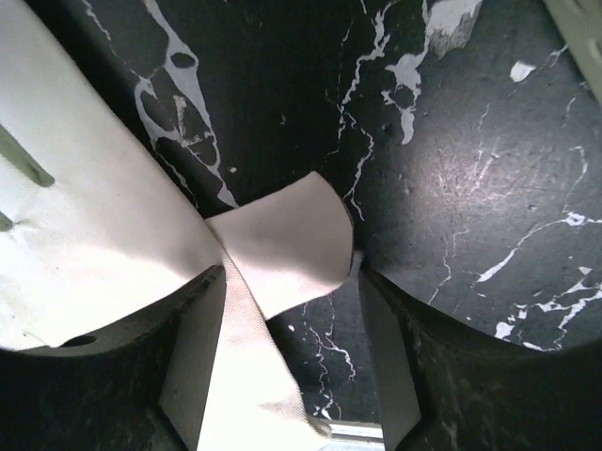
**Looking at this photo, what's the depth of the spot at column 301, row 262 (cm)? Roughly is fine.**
14 cm

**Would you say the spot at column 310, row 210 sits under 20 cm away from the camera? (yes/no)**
yes

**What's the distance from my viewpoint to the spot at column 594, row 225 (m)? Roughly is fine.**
0.13 m

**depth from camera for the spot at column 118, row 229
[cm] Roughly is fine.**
14 cm

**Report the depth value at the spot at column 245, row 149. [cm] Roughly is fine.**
13 cm

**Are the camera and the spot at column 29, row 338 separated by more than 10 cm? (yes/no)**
yes

